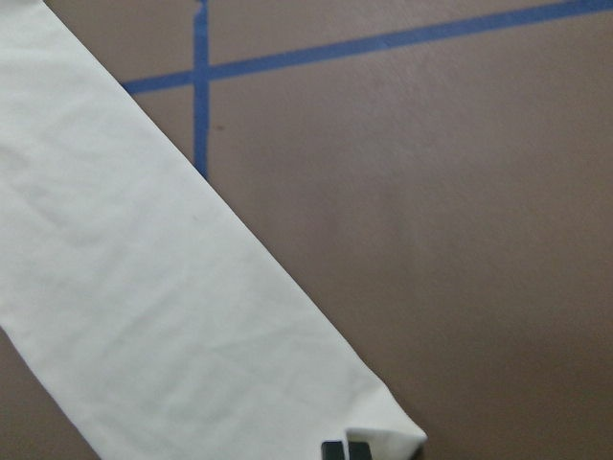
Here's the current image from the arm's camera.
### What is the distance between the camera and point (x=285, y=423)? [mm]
About 210 millimeters from the camera.

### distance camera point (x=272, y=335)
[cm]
Estimated at 22.2 centimeters.

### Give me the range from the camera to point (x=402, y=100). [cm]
About 24.3 centimeters from the camera.

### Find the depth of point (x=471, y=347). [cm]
Maybe 20.6 centimeters.

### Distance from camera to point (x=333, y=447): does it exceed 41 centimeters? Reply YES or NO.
NO.

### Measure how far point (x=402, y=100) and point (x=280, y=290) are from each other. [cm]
Best guess: 12.3 centimeters.

